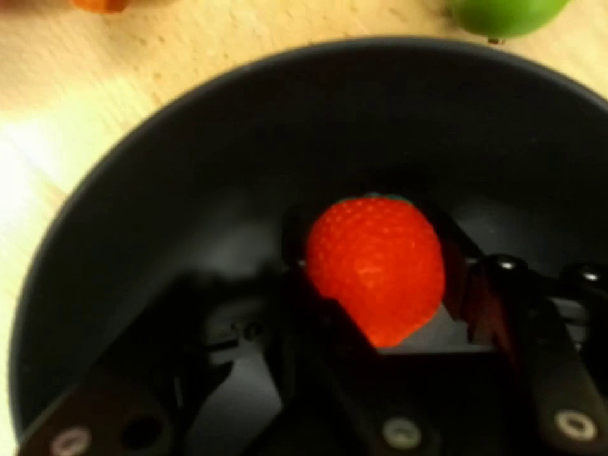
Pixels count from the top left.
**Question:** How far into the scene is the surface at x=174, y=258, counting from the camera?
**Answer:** Around 0.143m.

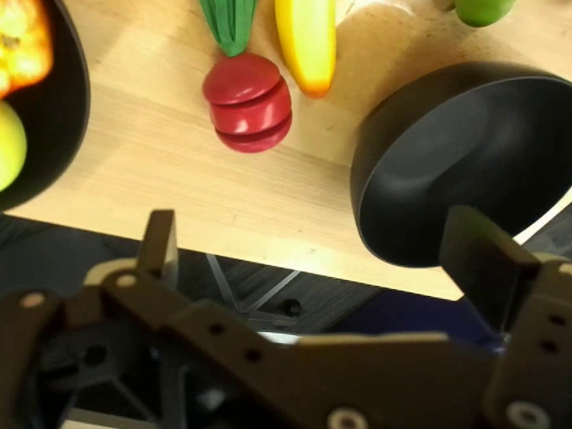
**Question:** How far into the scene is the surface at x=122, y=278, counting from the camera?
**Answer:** Around 0.108m.

